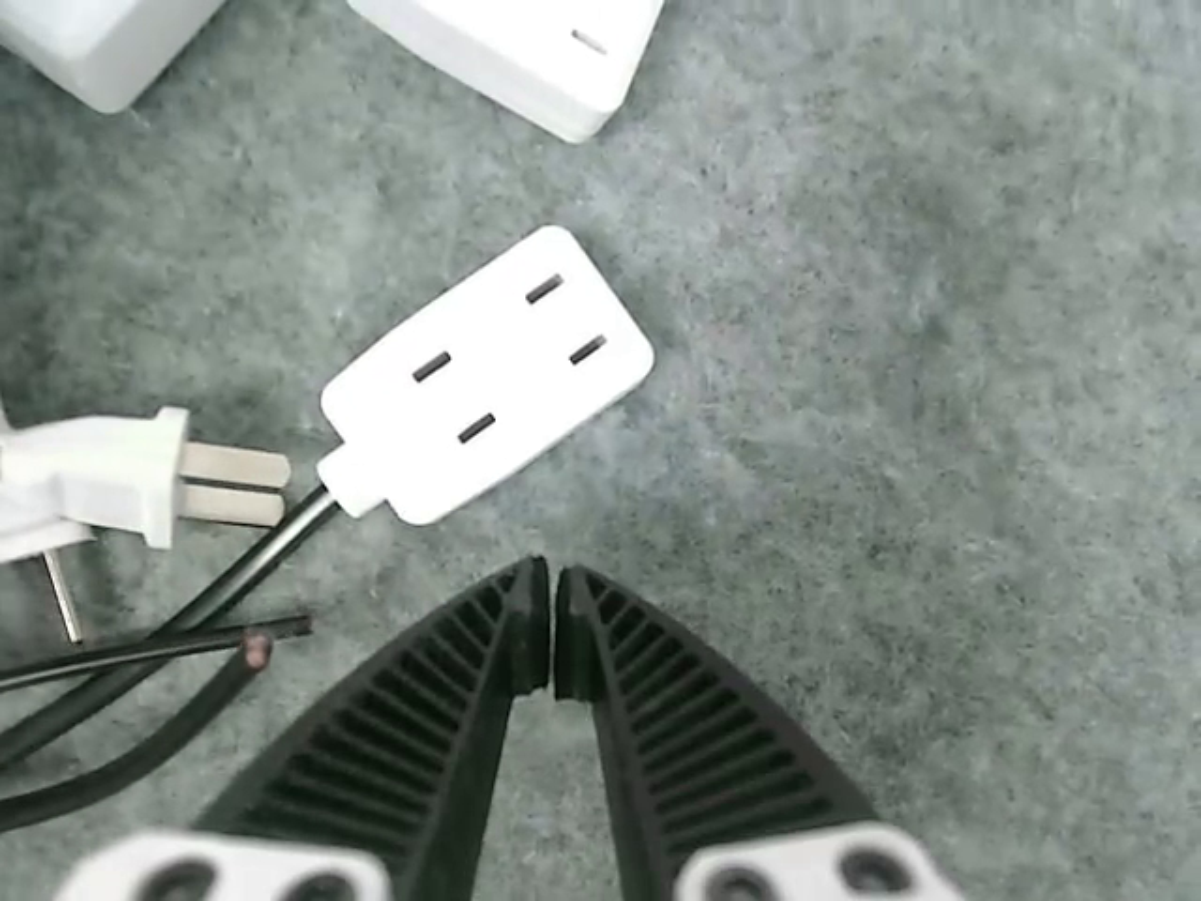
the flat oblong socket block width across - 0.031 m
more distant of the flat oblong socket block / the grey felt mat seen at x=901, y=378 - the grey felt mat
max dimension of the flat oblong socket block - 0.058 m
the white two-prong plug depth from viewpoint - 0.128 m
